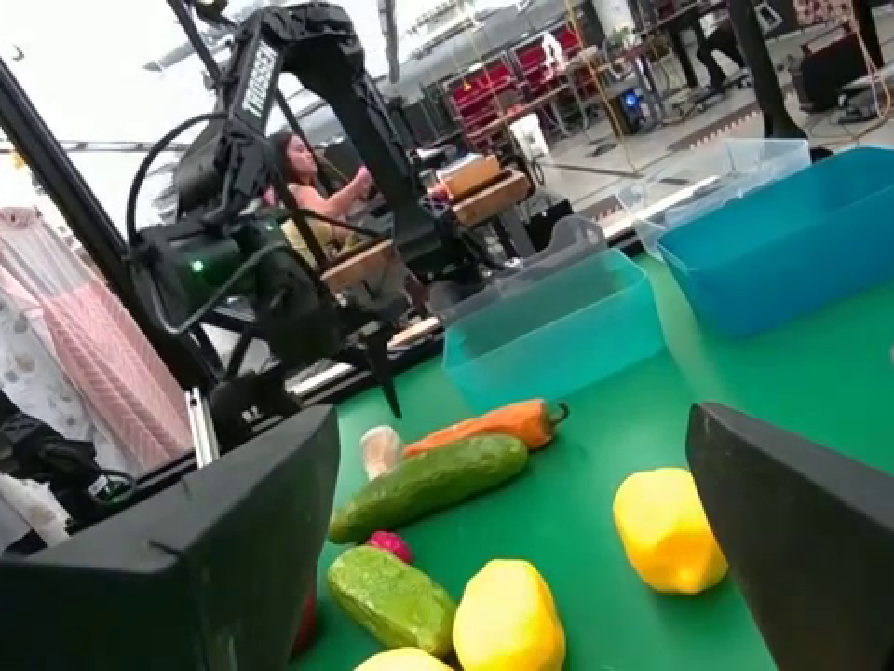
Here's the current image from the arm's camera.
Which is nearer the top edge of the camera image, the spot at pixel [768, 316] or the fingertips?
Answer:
the spot at pixel [768, 316]
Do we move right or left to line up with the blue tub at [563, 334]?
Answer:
right
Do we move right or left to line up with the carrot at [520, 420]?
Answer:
right
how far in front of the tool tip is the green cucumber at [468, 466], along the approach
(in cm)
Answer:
approx. 29.7cm
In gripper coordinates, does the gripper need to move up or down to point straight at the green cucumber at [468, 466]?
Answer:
down
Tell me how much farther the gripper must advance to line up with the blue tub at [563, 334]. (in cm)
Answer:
approx. 41.1cm
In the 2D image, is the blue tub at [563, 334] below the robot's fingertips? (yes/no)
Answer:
no
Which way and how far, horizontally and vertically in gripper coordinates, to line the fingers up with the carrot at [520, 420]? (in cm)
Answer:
4.6cm right, then 17.6cm down
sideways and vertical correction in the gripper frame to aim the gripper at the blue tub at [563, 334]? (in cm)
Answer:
9.0cm right, then 13.1cm down
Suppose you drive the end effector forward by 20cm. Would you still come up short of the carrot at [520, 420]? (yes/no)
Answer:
yes
